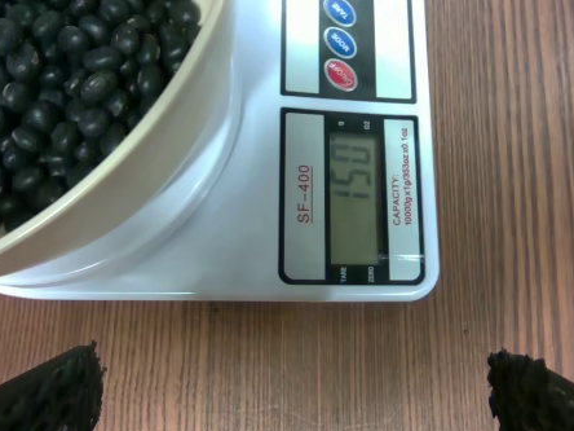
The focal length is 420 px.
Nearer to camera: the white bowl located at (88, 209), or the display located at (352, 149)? It looks like the white bowl is nearer.
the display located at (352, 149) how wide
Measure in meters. I'd put it at 0.019m.
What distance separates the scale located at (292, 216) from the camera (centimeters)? The depth is 15.6cm.
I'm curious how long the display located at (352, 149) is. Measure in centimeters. Somewhere around 5.1cm.
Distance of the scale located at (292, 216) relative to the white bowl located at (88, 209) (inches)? Roughly 3.4in in a straight line.
